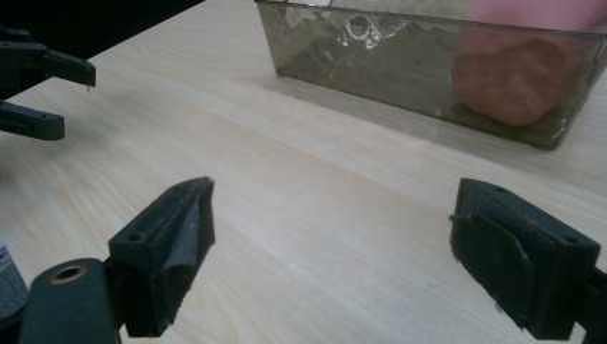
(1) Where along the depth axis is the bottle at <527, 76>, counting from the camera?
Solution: roughly 180 mm
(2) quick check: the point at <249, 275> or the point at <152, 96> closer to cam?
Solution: the point at <249, 275>
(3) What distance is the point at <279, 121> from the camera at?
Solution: roughly 279 mm
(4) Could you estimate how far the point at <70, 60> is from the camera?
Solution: roughly 288 mm
